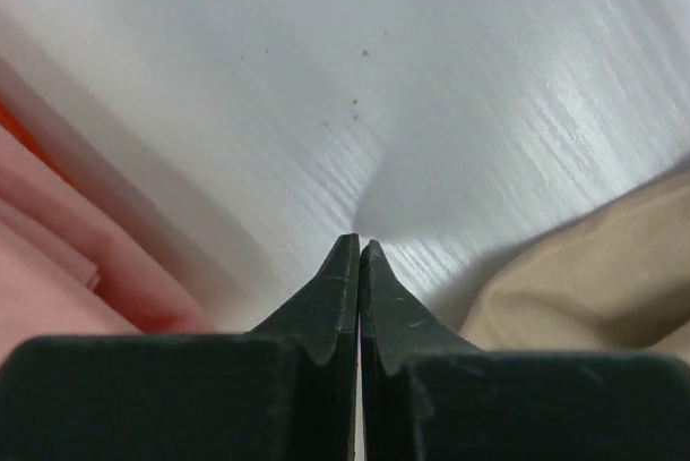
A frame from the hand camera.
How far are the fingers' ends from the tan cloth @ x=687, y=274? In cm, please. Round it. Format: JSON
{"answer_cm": 9}
